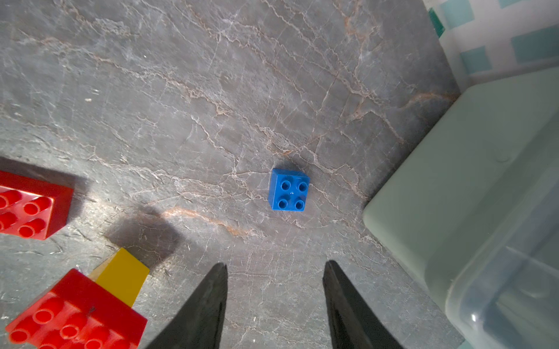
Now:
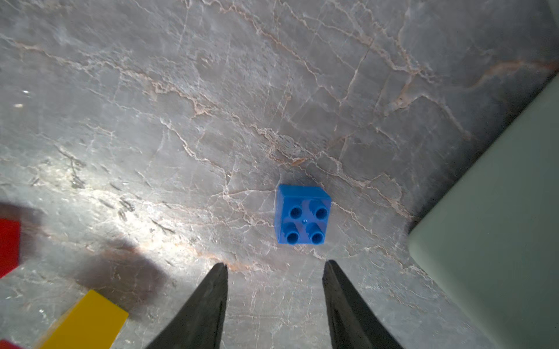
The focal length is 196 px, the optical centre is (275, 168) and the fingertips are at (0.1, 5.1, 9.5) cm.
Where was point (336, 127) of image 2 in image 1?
[313, 129]
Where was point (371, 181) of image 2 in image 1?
[337, 169]
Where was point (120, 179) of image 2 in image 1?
[157, 158]
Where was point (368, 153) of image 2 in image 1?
[335, 149]
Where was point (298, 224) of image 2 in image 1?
[287, 195]
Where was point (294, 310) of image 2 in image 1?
[280, 269]
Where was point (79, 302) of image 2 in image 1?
[111, 259]
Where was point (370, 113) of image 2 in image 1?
[336, 121]
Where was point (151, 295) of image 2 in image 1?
[169, 254]
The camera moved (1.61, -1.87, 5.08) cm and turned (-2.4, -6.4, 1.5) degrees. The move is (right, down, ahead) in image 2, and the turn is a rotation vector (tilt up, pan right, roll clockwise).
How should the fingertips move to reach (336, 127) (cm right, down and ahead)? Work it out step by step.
Same point in image 1: (313, 129)
Lens distortion: small
Without the rotation = (313, 129) rotated by (2.4, 6.4, -1.5) degrees = (336, 118)
Parallax in y = 118 - 127 = -9 px, too small to triangulate
Estimated depth ≈ 13.4 cm
Right of the camera = (x - centre x) × depth / focal length = (336 - 275) × 13.4 / 196 = 4.2 cm
Down from the camera = (y - centre y) × depth / focal length = (127 - 168) × 13.4 / 196 = -2.8 cm
Offset = (right, down, depth) - fingertips = (4.2, -2.8, 13.4) - (0.1, 5.1, 9.5) = (4.1, -7.9, 3.9) cm
Between the fingers? no
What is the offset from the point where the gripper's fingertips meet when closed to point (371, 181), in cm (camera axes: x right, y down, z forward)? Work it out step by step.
Same point in image 1: (337, 169)
Lens distortion: small
Without the rotation = (337, 169) rotated by (2.4, 6.4, -1.5) degrees = (362, 159)
Parallax in y = 159 - 181 = -22 px
Pixels from centre = 159 - 168 = -9 px
Depth = (focal length × move down - pixels from centre × move ahead) / parallax = (196 × (-1.87) - (-9) × 5.08) / (-22) = (-366.52 - (-45.72)) / (-22) = -320.8 / (-22) = 14.6 cm
Right of the camera = (x - centre x) × depth / focal length = (371 - 275) × 14.6 / 196 = 7.2 cm
Down from the camera = (y - centre y) × depth / focal length = (181 - 168) × 14.6 / 196 = 1.0 cm
Offset = (right, down, depth) - fingertips = (7.2, 1.0, 14.6) - (0.1, 5.1, 9.5) = (7.1, -4.1, 5.1) cm
Between the fingers? no
